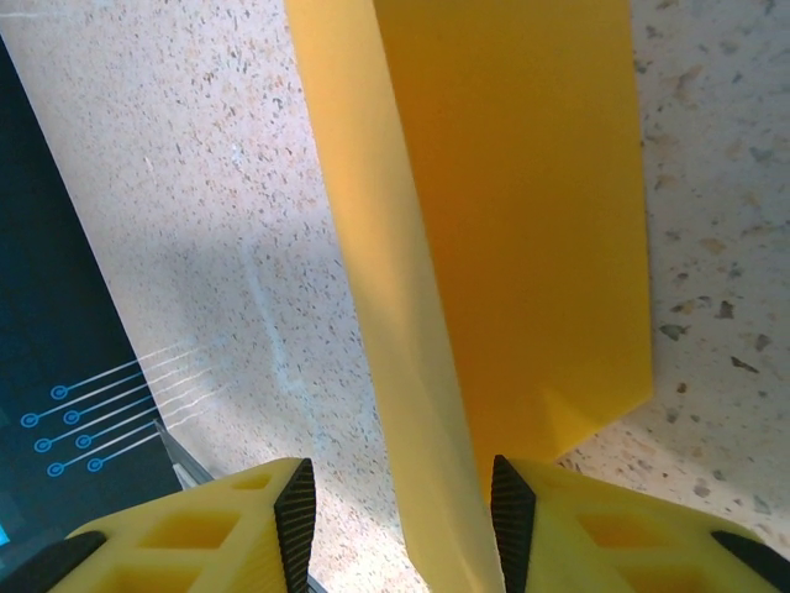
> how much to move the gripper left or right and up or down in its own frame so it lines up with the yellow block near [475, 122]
right: 1.1 cm, then up: 6.4 cm
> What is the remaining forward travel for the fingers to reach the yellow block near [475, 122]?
1.0 cm
